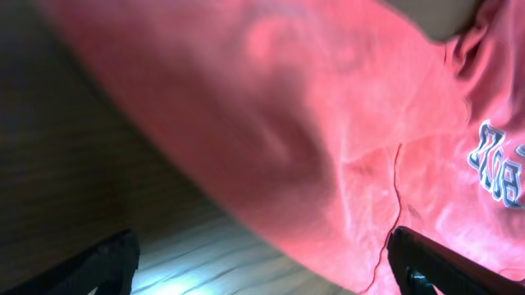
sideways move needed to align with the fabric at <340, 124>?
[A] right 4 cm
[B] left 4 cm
A
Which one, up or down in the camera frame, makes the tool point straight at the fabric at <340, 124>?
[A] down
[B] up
B
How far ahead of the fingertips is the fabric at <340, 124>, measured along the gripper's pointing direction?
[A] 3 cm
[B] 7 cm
B
